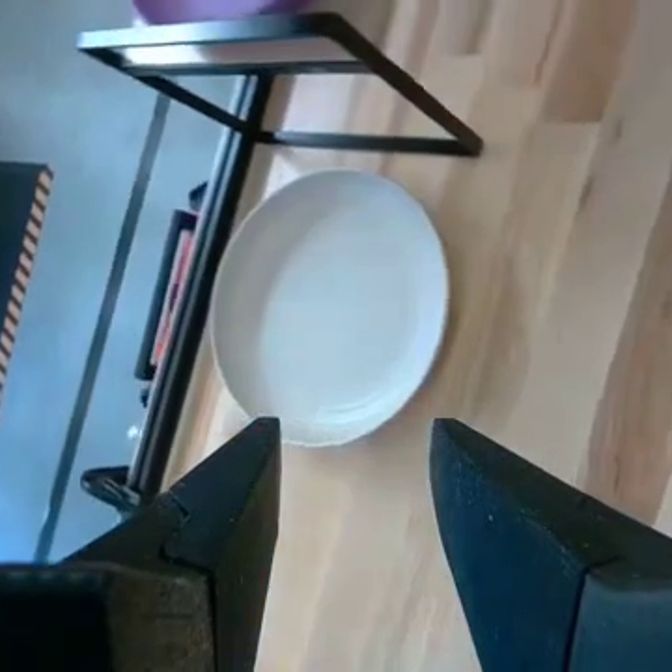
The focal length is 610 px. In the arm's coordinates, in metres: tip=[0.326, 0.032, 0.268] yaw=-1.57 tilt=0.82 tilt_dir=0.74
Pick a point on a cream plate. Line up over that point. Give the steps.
Cream plate: pixel (333, 307)
Going straight down, the gripper lands at: (629, 464)
Error right in the picture ~ -0.186 m
Error up in the picture ~ 0.119 m
Picture right, in the arm's axes = (cos(yaw), sin(yaw)) = (cos(-1.57), sin(-1.57)) = (0.001, -1.000)
Picture up, in the arm's axes = (-sin(yaw), cos(yaw)) = (1.000, 0.001)
Move = error right * picture right + error up * picture up = -0.186 * (0.001, -1.000) + 0.119 * (1.000, 0.001) = (0.119, 0.186) m
New position = tip + move = (0.326, 0.032) + (0.119, 0.186) = (0.445, 0.218) m
Distance to move = sqrt(0.119**2 + 0.186**2) = 0.221 m
Lined up to begin with (within 0.02 m)? 0.221 >= 0.02, so no
